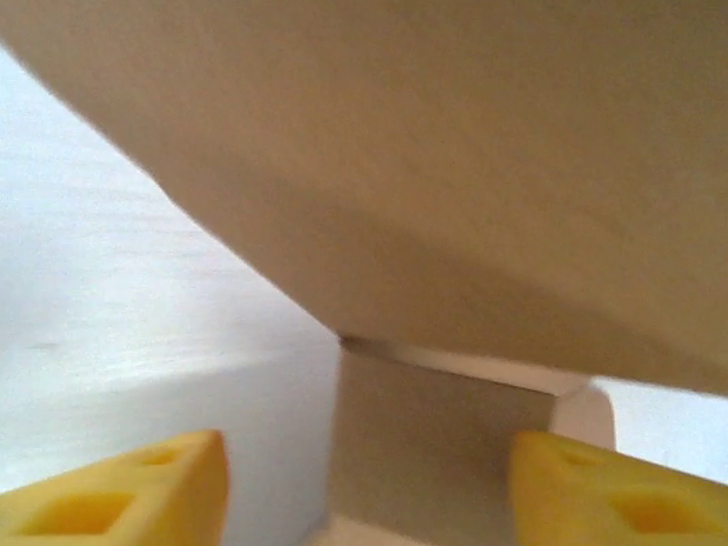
Give the depth of the surface at column 469, row 414 relative to the camera.

About 10.1 centimetres.

Give the depth of the surface at column 22, row 357 relative to the camera.

About 11.4 centimetres.

How much more depth does the surface at column 315, row 488 have than the surface at column 199, row 491?

About 7.2 centimetres.

So how far away from us is the surface at column 441, row 389 in this picture?

About 10.3 centimetres.

Checking: how far is the surface at column 217, row 272 from my camera right now?

About 13.7 centimetres.

How far off is the surface at column 88, row 276 from whoever took this picture?

About 12.1 centimetres.

How far is the surface at column 22, row 357 located from the surface at column 469, row 414?

About 9.3 centimetres.

Please determine how far apart the surface at column 217, row 272 and the surface at column 315, row 488 are.

About 6.7 centimetres.

